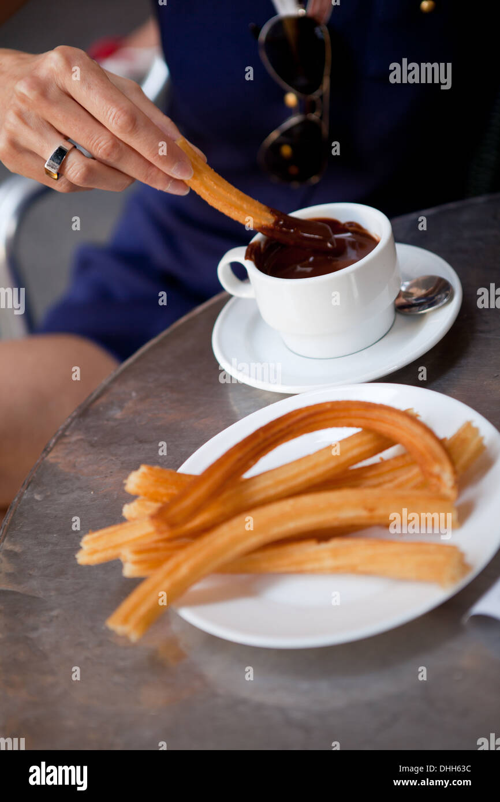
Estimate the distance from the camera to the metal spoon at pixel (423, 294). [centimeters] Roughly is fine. 66 centimetres
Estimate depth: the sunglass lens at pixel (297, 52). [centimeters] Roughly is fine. 83 centimetres
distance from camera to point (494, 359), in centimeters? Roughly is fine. 64 centimetres
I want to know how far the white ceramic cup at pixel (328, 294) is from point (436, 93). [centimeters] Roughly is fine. 34 centimetres
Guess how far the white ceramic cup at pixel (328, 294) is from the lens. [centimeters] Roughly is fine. 62 centimetres
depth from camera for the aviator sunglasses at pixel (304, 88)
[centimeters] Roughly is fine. 85 centimetres
